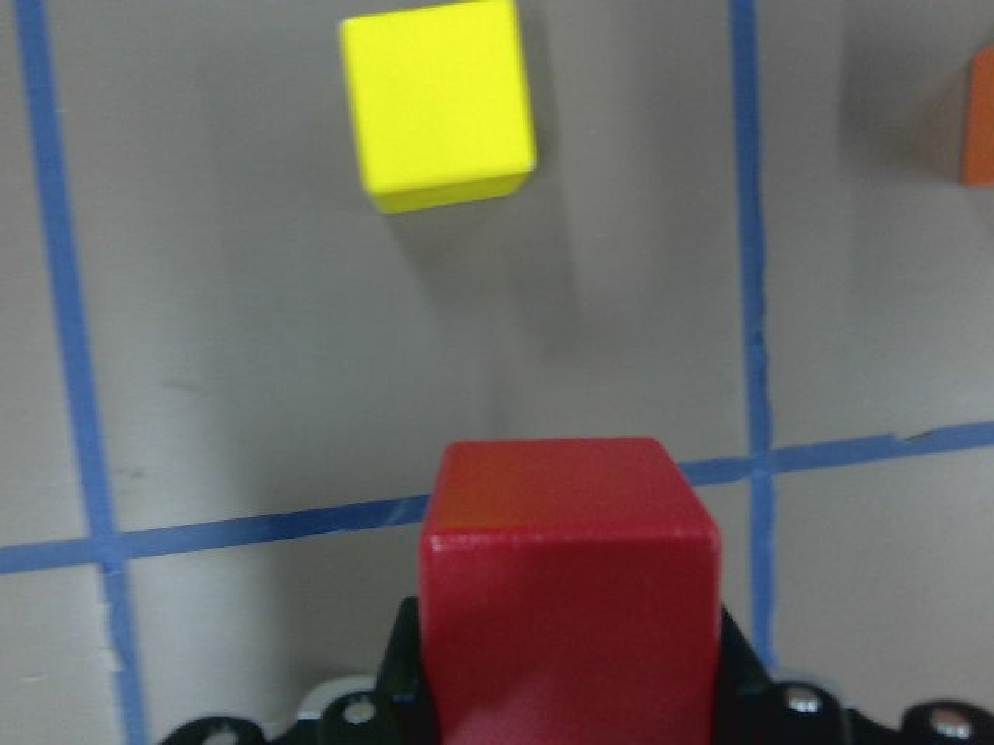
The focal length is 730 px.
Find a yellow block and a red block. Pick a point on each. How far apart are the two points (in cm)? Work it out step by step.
Yellow block: pixel (437, 78), depth ~ 21.5 cm
Red block: pixel (570, 613), depth ~ 12.4 cm
Difference in the image plane ~ 13.2 cm
Depth difference = 21.5 - 12.4 = 9.1 cm
Total distance = sqrt(difference in the image plane**2 + depth difference**2) = sqrt(13.2**2 + 9.1**2) = 16.0 cm
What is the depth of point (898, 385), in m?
0.294
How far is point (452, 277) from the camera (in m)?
0.271
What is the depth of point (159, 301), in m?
0.263
